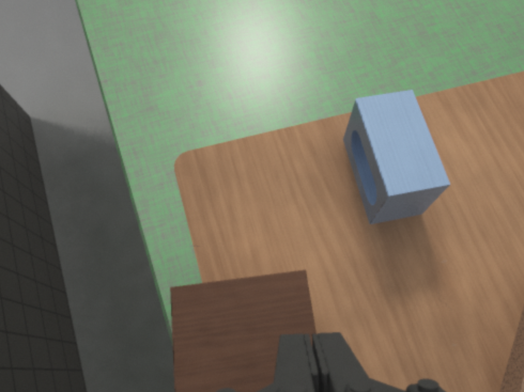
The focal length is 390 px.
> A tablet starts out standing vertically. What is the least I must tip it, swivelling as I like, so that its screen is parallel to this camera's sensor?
64 degrees
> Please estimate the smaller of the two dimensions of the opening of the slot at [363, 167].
2 cm
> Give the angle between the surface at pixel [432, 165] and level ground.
0 degrees
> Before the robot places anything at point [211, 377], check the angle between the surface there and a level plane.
0 degrees
